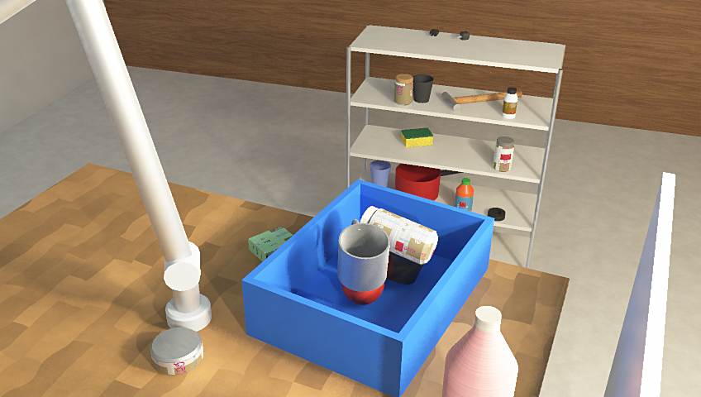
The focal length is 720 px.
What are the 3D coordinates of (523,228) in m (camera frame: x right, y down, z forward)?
(0.612, 0.107, 2.538)

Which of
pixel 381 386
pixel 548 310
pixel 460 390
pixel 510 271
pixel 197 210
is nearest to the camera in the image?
pixel 460 390

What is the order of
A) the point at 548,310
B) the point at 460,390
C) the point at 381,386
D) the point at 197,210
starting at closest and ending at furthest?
the point at 460,390 → the point at 381,386 → the point at 548,310 → the point at 197,210

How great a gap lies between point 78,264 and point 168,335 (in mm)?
344

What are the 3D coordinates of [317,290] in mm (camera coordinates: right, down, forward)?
(-64, 176, 1368)

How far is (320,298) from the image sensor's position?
4.426ft

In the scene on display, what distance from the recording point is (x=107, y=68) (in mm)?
1015

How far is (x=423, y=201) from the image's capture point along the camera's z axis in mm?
1428

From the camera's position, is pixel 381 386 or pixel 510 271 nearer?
pixel 381 386

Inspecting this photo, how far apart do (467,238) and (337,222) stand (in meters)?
0.26

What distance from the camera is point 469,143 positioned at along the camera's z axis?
2.66 m

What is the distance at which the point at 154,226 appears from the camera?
1167mm

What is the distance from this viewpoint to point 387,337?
3.573 ft

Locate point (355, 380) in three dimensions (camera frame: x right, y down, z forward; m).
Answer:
(0.007, 0.296, 1.172)

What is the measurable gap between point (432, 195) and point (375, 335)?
1601 millimetres

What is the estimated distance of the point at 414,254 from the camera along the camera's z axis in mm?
1282

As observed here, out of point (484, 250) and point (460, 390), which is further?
point (484, 250)

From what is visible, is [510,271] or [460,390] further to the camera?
[510,271]

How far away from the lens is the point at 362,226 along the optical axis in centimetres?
126.7

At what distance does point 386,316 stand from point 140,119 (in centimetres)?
55.4

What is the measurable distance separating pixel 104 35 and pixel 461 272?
0.70 meters

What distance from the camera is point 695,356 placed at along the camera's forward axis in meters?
2.56

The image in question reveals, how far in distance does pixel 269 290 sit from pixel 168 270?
17.5 cm
